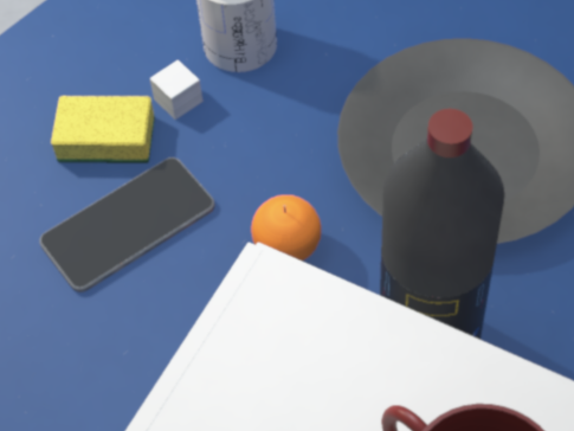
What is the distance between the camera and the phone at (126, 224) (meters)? 1.19 m
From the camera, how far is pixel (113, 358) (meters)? 1.12 m
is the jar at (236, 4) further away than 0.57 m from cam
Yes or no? yes
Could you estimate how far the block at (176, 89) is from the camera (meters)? 1.24 m
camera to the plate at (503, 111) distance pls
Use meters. 1.25 m
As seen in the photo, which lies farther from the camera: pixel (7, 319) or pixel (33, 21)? pixel (33, 21)
